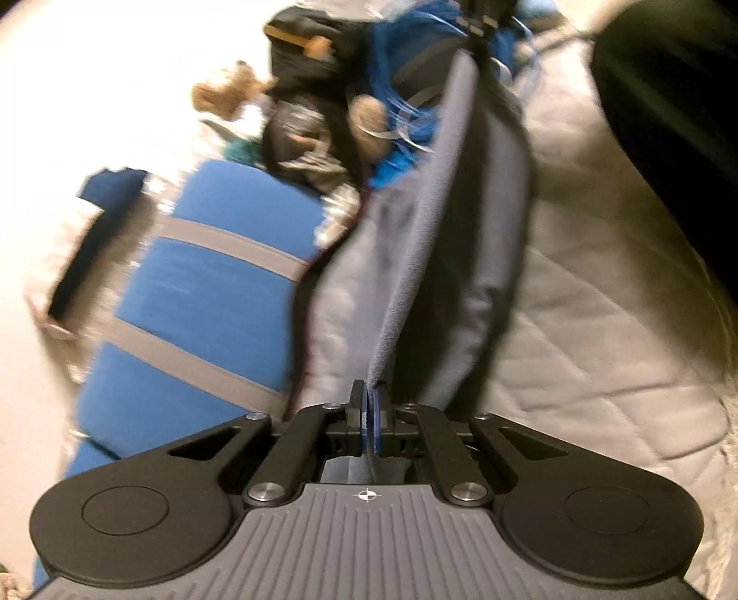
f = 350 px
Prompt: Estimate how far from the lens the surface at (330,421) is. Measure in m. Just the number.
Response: 0.106

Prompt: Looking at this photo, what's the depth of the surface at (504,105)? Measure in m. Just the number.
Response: 0.240

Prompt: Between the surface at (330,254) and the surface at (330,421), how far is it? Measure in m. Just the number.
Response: 0.480

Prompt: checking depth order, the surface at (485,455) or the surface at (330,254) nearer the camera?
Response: surface at (485,455)

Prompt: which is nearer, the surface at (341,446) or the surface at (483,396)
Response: surface at (341,446)

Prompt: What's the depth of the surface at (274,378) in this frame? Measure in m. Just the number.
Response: 0.521

